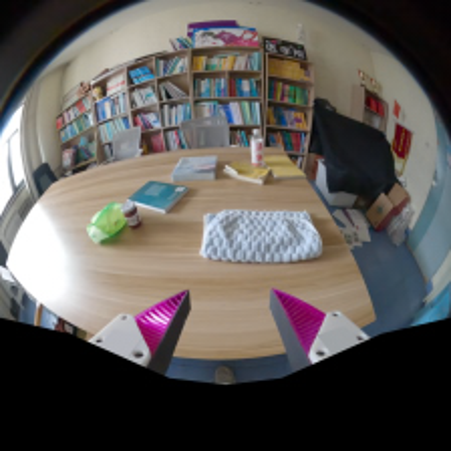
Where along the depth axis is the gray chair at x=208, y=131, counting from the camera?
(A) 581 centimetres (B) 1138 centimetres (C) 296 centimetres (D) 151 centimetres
D

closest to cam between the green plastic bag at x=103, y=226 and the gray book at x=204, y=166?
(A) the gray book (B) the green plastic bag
B

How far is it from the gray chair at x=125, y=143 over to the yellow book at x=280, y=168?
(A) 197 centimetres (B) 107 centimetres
A

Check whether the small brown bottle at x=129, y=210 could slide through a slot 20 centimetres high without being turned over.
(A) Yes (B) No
A

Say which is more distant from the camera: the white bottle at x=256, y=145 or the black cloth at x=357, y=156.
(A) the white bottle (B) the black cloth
B

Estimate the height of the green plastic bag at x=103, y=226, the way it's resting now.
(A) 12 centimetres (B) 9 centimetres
B

